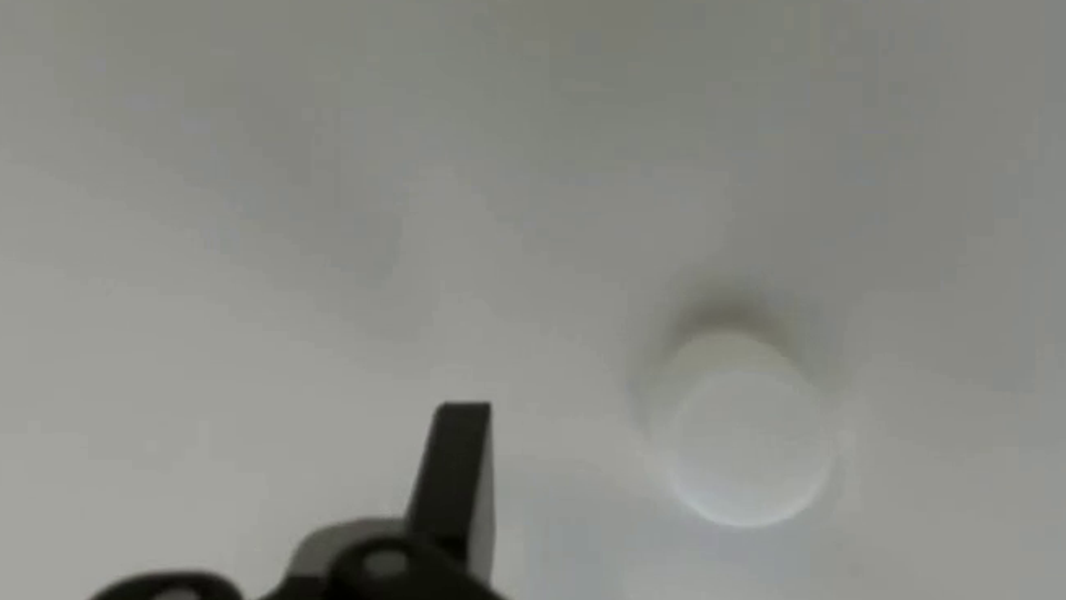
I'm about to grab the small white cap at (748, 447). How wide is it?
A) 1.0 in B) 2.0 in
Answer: A)
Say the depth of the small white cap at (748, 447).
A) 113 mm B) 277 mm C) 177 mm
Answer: C)
